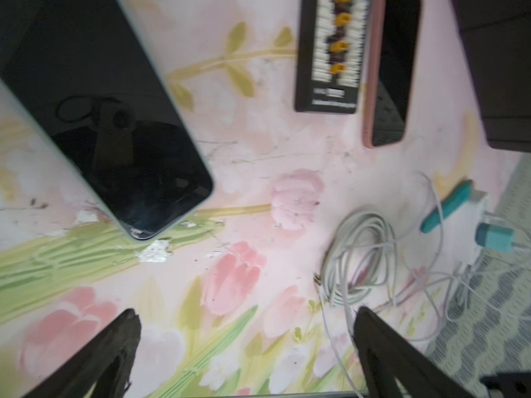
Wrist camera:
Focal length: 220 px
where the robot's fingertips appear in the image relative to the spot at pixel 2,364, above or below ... above
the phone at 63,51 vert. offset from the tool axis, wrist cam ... 0.098m up
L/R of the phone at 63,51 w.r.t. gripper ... left
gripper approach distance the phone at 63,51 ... 0.082m
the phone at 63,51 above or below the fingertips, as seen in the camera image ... above
